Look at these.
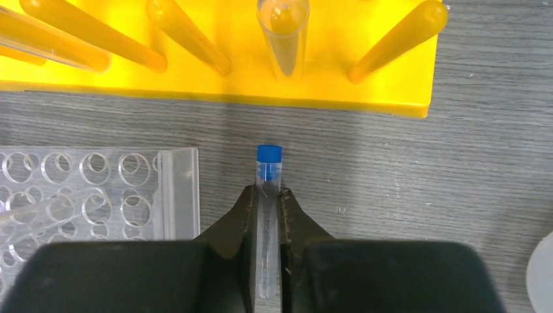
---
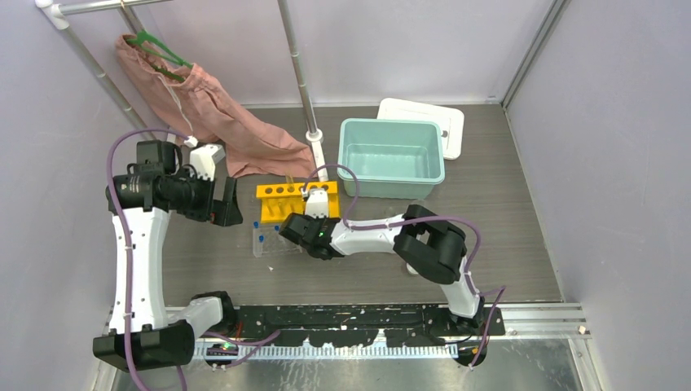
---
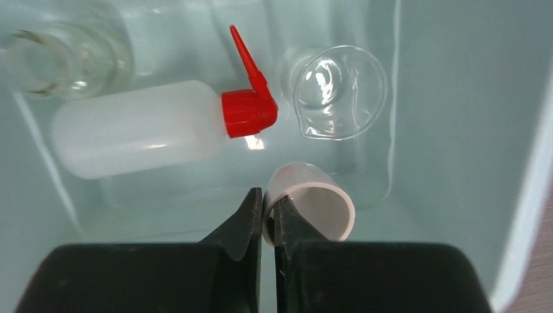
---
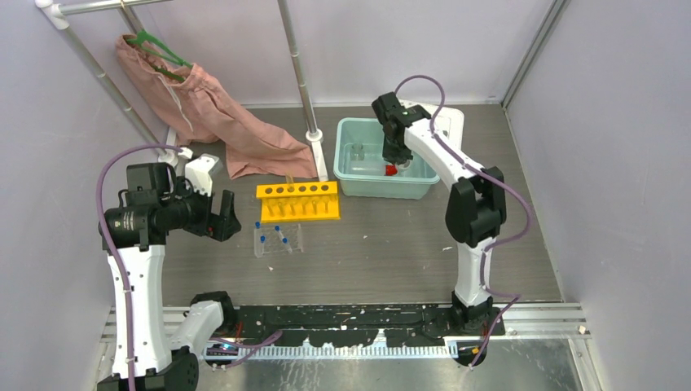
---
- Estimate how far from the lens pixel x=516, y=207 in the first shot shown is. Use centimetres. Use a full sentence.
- In camera coordinates, pixel x=516, y=207 in the first shot shown has a depth of 14.5 cm.
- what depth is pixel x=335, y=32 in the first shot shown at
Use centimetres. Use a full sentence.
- Pixel x=335, y=32 in the first shot shown has a depth from the camera of 13.0 cm.
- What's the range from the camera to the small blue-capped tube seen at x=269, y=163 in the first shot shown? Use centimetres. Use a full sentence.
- As far as I can tell, the small blue-capped tube seen at x=269, y=163 in the first shot shown is 14.0 cm from the camera.
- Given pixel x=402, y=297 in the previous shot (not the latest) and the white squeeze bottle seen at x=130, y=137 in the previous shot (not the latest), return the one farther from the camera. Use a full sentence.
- Given pixel x=402, y=297 in the previous shot (not the latest) and the white squeeze bottle seen at x=130, y=137 in the previous shot (not the latest), the farther one from the lens is the white squeeze bottle seen at x=130, y=137 in the previous shot (not the latest).
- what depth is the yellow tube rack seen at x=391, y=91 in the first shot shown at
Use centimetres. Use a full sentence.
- The yellow tube rack seen at x=391, y=91 in the first shot shown is at a depth of 13.1 cm.
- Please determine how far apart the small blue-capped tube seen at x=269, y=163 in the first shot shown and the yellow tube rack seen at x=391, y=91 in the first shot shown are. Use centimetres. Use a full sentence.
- Between the small blue-capped tube seen at x=269, y=163 in the first shot shown and the yellow tube rack seen at x=391, y=91 in the first shot shown, the distance is 6.7 cm.
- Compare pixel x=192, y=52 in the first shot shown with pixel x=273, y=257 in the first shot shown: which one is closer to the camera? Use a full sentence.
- Comparing pixel x=192, y=52 in the first shot shown and pixel x=273, y=257 in the first shot shown, the smaller distance from the camera belongs to pixel x=192, y=52 in the first shot shown.
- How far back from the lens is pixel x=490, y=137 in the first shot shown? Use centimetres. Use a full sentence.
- Seen from the camera, pixel x=490, y=137 in the first shot shown lies at a depth of 14.2 cm.
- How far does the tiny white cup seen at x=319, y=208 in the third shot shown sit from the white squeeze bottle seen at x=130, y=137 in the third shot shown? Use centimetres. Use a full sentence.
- distance from the white squeeze bottle seen at x=130, y=137 in the third shot shown to the tiny white cup seen at x=319, y=208 in the third shot shown is roughly 13.6 cm
